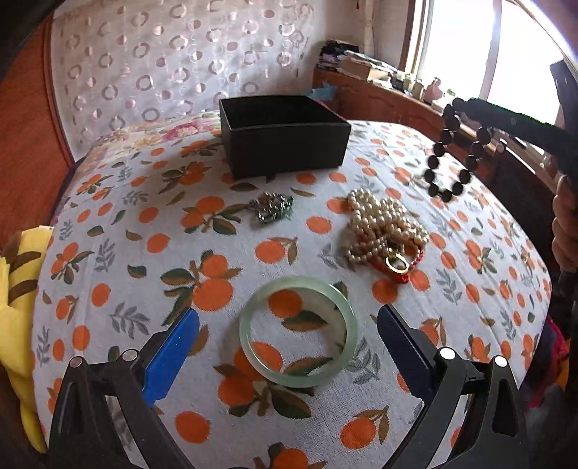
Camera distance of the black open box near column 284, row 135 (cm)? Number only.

19.2

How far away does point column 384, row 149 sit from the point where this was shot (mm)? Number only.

303

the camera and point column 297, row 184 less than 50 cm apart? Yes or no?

yes

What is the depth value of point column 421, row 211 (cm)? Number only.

21.3

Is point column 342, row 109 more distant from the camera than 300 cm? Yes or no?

no

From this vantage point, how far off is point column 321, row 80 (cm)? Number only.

169.8

